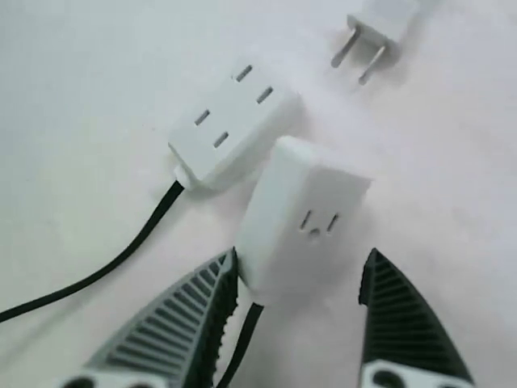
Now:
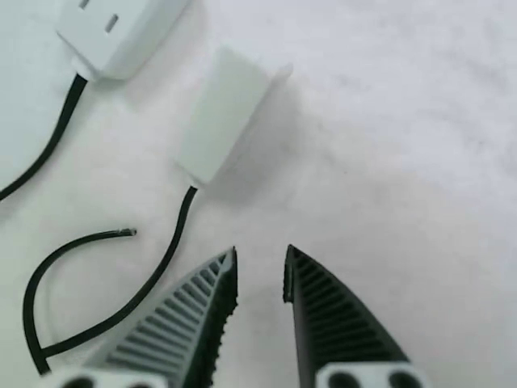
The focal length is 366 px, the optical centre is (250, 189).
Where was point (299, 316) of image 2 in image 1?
on the gripper
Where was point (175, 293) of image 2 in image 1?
on the gripper
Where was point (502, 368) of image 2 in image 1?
out of view
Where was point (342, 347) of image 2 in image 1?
on the gripper
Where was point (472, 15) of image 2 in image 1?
out of view
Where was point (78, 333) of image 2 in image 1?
out of view
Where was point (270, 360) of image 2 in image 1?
out of view
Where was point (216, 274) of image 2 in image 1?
on the gripper
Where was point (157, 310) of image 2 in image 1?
on the gripper
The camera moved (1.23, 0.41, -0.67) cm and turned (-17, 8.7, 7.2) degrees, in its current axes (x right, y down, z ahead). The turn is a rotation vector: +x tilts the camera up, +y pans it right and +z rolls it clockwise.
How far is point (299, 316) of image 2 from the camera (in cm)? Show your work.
Match in image 1: it moves with the camera, so can't triangulate
Estimated depth ≈ 10.5 cm
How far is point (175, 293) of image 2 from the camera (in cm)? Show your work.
Match in image 1: it moves with the camera, so can't triangulate
Estimated depth ≈ 10.8 cm
